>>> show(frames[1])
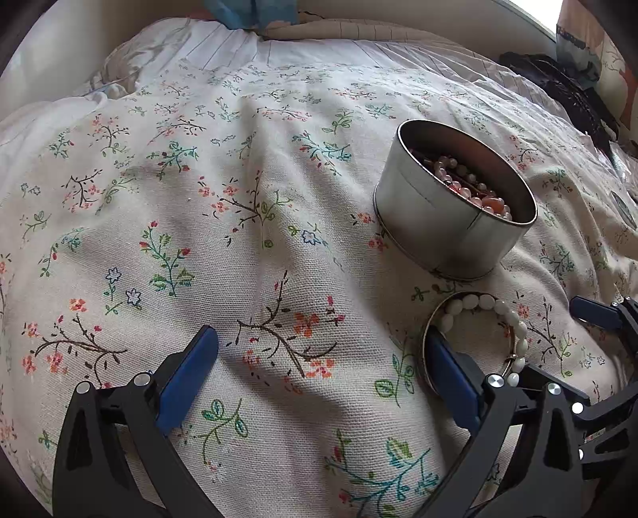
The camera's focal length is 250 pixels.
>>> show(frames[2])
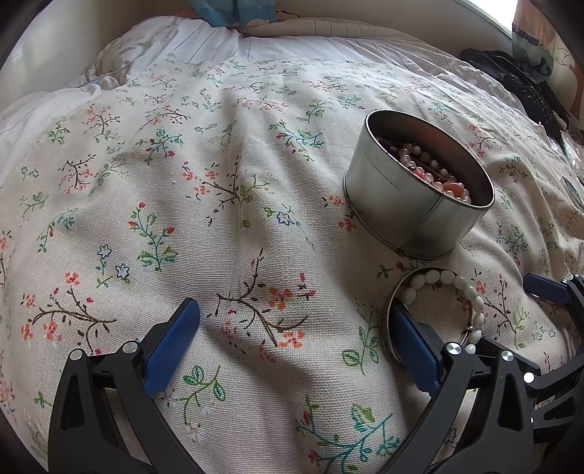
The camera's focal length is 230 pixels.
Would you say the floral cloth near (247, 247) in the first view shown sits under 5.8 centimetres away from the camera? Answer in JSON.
{"estimate": false}
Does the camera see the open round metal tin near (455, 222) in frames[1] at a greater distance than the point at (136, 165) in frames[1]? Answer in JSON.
{"estimate": false}
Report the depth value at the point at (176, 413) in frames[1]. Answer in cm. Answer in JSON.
{"estimate_cm": 6.1}
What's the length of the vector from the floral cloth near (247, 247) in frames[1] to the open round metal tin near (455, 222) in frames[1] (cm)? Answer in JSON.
{"estimate_cm": 10.4}
